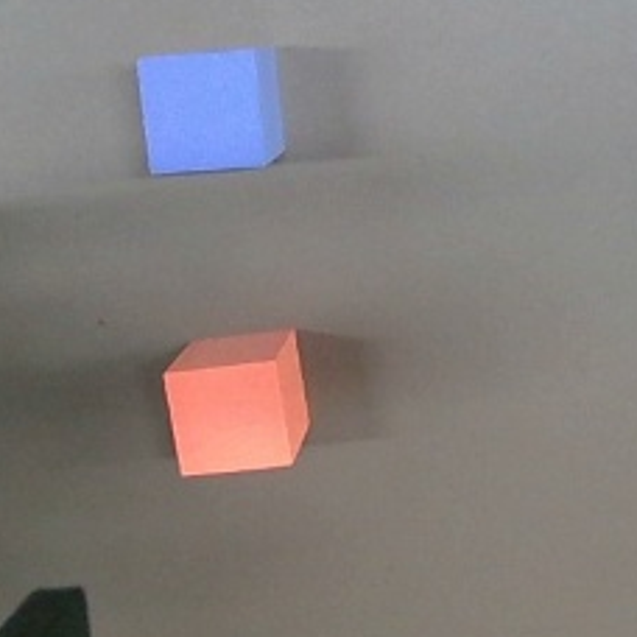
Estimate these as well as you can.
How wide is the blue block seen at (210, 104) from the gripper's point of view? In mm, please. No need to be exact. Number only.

69

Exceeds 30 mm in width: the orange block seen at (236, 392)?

Yes.

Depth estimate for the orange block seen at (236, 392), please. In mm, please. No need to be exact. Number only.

579

